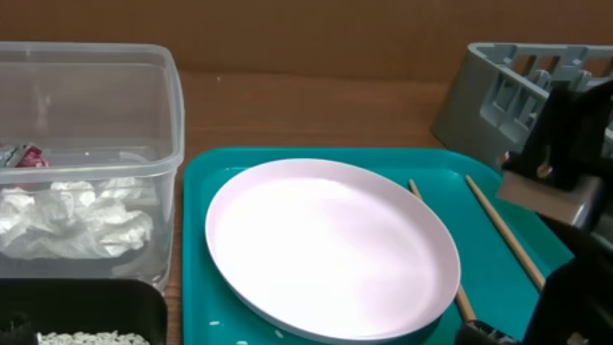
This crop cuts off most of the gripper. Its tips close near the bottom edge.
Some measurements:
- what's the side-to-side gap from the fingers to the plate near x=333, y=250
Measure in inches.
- 2.6 inches to the right.
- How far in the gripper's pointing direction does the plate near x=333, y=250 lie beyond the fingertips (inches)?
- 8.1 inches.
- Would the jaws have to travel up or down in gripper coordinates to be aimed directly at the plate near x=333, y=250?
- Down.
